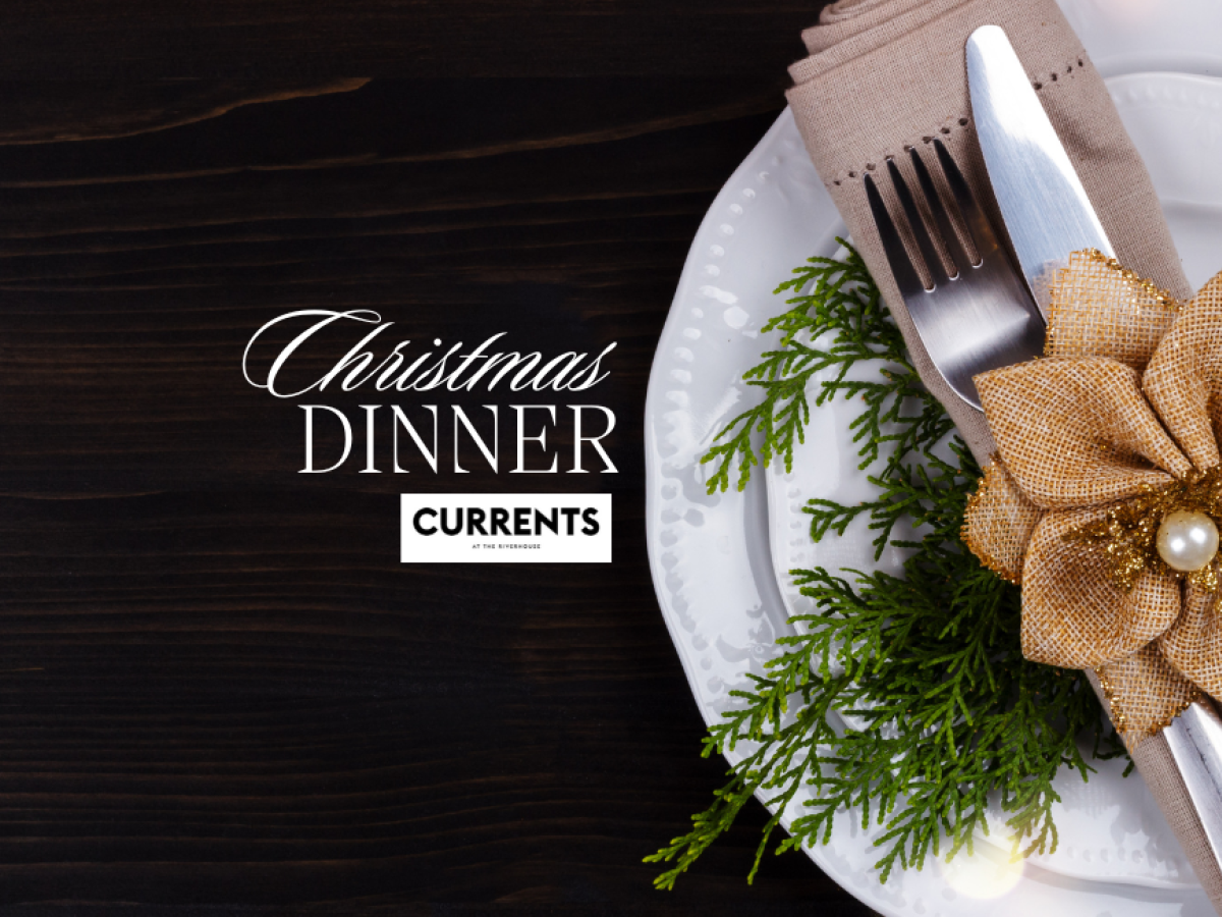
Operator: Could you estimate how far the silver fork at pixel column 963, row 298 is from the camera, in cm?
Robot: 24.8 centimetres from the camera.
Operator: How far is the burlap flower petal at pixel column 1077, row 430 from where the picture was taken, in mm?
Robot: Maybe 220 millimetres.
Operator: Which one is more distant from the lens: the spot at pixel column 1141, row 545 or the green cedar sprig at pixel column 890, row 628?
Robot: I'd go with the green cedar sprig at pixel column 890, row 628.
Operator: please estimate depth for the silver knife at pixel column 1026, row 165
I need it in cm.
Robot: 24.1 centimetres or so.
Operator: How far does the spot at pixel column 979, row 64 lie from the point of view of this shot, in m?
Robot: It's 0.246 metres away.
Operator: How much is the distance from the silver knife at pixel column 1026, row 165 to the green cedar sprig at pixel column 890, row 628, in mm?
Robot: roughly 127 millimetres
